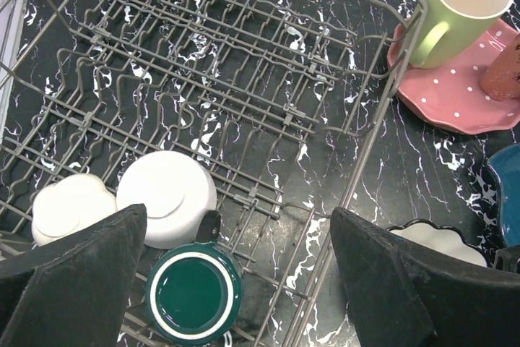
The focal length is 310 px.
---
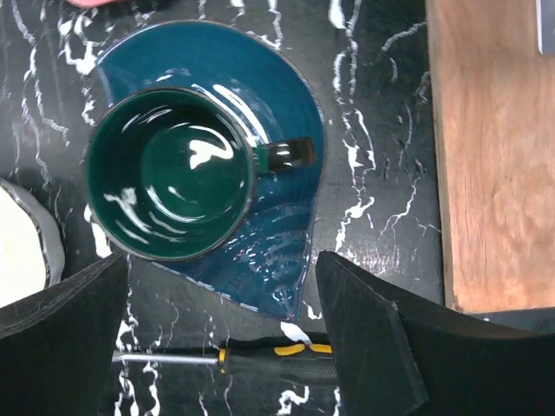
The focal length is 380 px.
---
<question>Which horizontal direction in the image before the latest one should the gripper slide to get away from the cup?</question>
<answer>left</answer>
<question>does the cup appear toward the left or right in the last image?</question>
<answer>left</answer>
